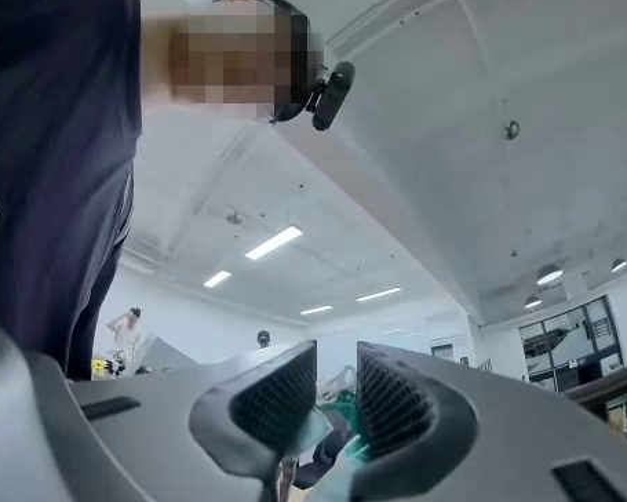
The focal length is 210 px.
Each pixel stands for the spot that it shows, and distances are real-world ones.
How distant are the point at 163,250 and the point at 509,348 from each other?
9.461m

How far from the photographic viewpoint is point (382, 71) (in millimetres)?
1565

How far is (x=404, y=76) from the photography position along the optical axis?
61.95 inches

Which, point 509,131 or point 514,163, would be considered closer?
point 509,131

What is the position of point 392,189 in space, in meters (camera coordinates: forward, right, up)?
(1.208, 0.489, 0.386)

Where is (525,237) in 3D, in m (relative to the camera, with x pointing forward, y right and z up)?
(3.193, 4.612, 0.243)

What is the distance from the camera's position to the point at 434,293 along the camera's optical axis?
5027 millimetres

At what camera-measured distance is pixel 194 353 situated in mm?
5091

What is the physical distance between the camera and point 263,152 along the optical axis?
2.650 meters

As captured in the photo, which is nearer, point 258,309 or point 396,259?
point 396,259

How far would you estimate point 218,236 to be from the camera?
4.346m

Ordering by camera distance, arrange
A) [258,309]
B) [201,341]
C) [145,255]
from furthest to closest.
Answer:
[258,309], [201,341], [145,255]

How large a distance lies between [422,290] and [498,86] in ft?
16.772

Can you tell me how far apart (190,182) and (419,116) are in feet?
10.699

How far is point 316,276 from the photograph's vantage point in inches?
222.89

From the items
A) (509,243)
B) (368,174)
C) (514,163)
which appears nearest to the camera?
(368,174)

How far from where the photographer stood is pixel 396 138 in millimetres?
2173

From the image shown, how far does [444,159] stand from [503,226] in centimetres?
228.8

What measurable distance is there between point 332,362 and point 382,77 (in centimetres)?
632.6

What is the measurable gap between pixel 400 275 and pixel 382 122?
13.927 feet

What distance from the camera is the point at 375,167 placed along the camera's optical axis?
1.093 metres

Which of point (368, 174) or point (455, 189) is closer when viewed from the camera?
point (368, 174)

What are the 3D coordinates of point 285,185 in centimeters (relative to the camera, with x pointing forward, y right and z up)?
(314.8, -44.1, 101.4)
